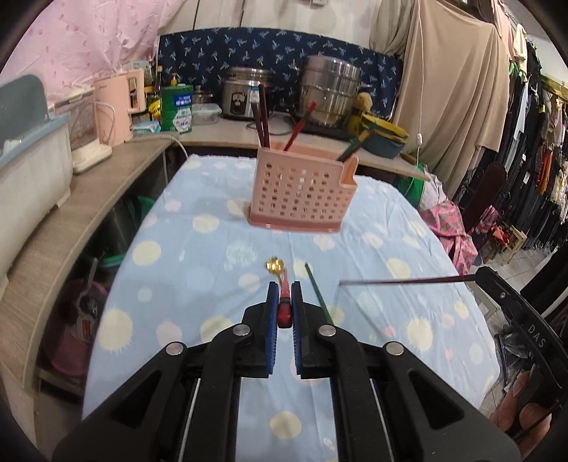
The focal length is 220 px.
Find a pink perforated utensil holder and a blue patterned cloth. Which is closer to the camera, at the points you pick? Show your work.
Pink perforated utensil holder: pixel (302, 189), depth ≈ 35.5 cm
Blue patterned cloth: pixel (202, 57), depth ≈ 86.8 cm
Compare the depths: 35.5 < 86.8
Closer to the camera: pink perforated utensil holder
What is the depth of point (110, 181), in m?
0.359
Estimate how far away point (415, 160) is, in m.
0.900
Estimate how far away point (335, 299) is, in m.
0.306
